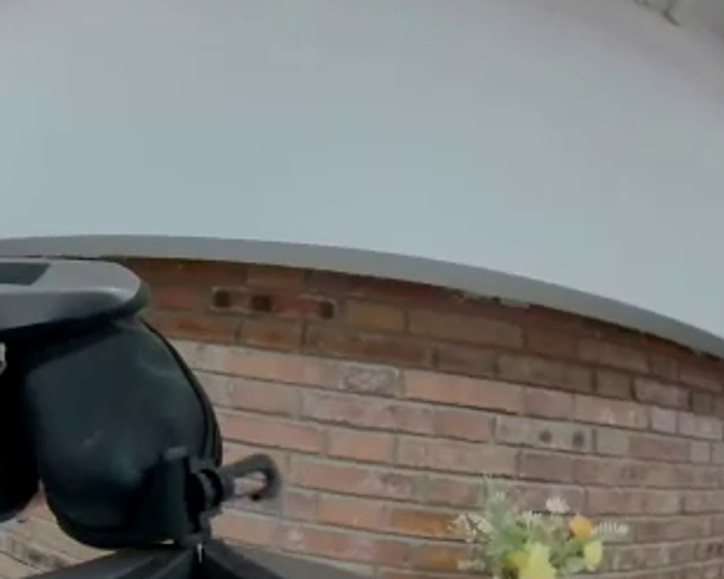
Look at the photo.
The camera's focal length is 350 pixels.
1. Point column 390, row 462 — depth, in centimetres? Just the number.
58.6
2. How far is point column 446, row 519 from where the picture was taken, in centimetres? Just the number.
57.5
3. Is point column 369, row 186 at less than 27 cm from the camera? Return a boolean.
false
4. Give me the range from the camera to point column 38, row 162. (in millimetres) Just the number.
503
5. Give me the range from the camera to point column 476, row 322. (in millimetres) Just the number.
707
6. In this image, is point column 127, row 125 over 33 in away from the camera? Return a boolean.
false
